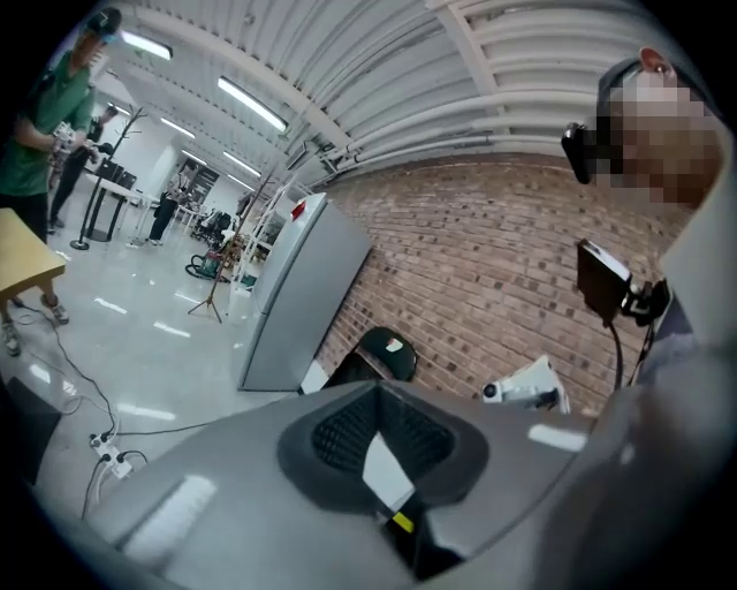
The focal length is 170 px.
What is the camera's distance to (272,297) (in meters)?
0.998

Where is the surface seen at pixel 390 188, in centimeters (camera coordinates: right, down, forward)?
(20.8, -110.1, 160.2)

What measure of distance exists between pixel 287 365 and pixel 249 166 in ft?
19.217

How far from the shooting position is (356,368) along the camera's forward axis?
102.6 centimetres

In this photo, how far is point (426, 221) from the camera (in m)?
1.166

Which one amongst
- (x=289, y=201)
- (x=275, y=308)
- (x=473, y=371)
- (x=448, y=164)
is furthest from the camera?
(x=289, y=201)

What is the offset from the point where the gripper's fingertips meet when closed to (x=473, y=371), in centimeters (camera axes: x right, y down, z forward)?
(46.7, 29.5, 58.6)

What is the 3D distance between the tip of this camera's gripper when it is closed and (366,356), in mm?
1070

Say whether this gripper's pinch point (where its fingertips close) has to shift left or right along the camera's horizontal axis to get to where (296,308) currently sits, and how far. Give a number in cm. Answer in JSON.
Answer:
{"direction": "left", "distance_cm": 51.7}

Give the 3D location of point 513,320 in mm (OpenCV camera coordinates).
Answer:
(643, 112, 653)

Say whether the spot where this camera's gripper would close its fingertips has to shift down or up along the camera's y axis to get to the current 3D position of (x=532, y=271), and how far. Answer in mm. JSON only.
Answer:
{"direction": "up", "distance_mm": 172}

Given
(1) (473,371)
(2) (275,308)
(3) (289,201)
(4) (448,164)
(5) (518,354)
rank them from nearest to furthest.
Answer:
(5) (518,354)
(1) (473,371)
(2) (275,308)
(4) (448,164)
(3) (289,201)

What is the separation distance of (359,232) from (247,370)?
129.5 centimetres

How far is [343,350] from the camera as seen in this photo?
4.174ft

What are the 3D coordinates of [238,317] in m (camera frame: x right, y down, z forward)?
(-1.556, 0.253, 1.765)

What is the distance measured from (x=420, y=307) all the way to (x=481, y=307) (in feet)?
1.103

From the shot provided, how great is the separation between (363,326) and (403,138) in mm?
1732

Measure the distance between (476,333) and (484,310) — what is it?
0.119 metres

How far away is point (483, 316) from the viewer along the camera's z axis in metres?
0.751

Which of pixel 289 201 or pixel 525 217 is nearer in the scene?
pixel 525 217

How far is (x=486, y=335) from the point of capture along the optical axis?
713 millimetres

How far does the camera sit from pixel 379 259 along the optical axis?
1347mm

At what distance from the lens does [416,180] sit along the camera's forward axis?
1.400m

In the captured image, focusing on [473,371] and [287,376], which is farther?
[287,376]

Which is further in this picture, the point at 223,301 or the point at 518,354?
the point at 223,301

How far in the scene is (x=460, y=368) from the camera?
0.741m

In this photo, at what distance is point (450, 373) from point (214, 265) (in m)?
3.849
